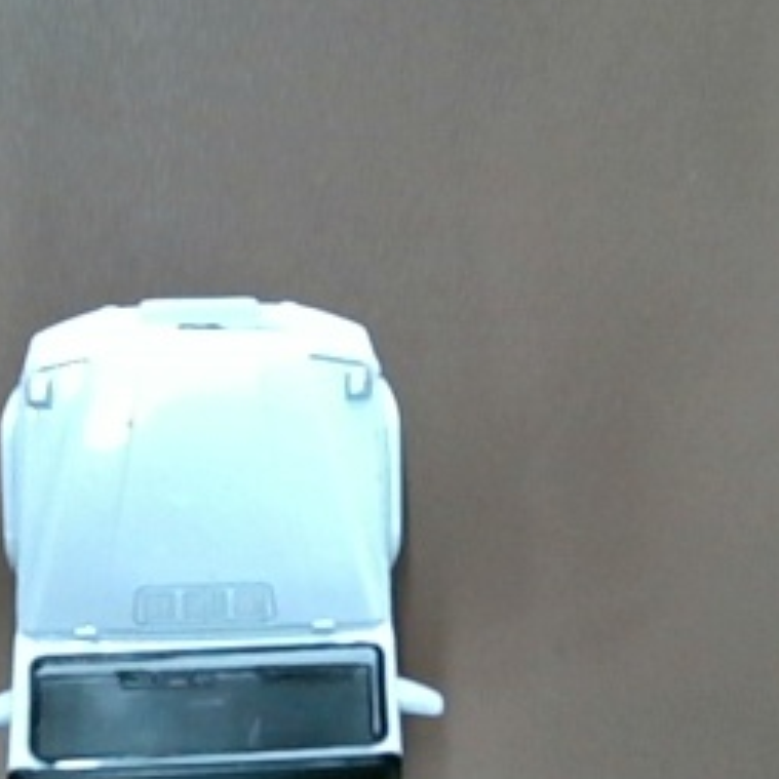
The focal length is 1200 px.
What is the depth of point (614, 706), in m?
0.183
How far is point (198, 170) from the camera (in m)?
0.170
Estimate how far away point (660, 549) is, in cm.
18.1
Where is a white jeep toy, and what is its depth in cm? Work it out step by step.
Position in the image: (201, 537)
Edges: (11, 742), (402, 736)
Apparent size = sqrt((402 - 11)**2 + (742 - 736)**2) = 391 px
Real size ~ 4.5 cm
Distance = focal length * real size / apparent size = 1200 * 4.5 / 391 = 13.8 cm
